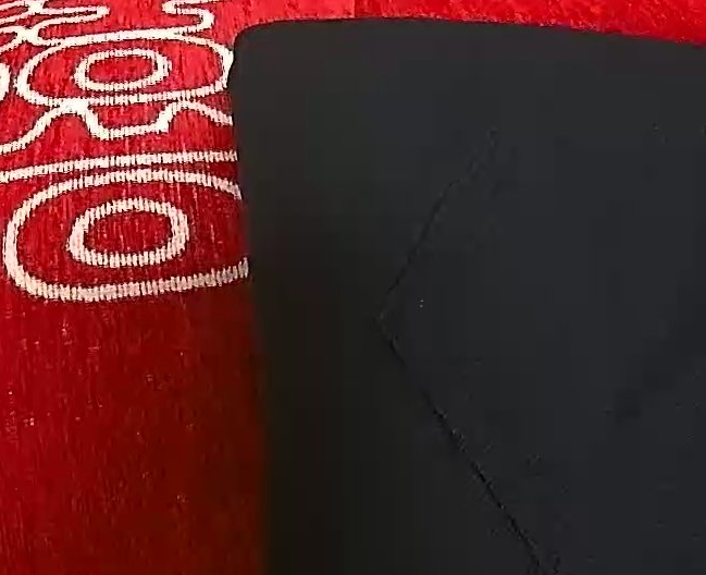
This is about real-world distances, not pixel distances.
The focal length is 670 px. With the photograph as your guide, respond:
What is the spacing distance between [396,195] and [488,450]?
0.180 feet

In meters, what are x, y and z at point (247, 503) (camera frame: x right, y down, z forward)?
(-0.027, 0.054, 0.161)

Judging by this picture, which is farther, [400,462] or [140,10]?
[140,10]

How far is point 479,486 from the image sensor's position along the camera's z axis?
0.10 metres

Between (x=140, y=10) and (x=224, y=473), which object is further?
(x=140, y=10)

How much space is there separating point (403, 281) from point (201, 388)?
0.241 feet

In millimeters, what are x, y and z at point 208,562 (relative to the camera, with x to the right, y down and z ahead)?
(-37, 67, 154)

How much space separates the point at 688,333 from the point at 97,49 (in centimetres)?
22.3

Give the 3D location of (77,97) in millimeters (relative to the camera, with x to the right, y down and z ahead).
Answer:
(-96, -71, 218)

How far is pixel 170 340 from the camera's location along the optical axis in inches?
6.97

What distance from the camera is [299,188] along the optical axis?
14.0cm

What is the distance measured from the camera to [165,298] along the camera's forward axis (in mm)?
183

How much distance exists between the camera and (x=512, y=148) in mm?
138

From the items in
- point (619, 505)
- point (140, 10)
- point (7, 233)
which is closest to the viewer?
point (619, 505)

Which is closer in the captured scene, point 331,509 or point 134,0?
point 331,509

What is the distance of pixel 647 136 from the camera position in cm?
13.7

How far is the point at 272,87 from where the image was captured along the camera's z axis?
0.518ft

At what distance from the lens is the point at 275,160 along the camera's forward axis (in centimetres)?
14.5

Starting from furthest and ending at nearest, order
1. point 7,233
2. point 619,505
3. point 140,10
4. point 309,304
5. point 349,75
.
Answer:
1. point 140,10
2. point 7,233
3. point 349,75
4. point 309,304
5. point 619,505

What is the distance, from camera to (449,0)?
27.4 centimetres

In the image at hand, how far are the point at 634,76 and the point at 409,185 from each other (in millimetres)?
64

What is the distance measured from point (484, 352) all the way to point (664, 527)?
4.4 cm

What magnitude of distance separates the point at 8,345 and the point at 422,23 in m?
0.14
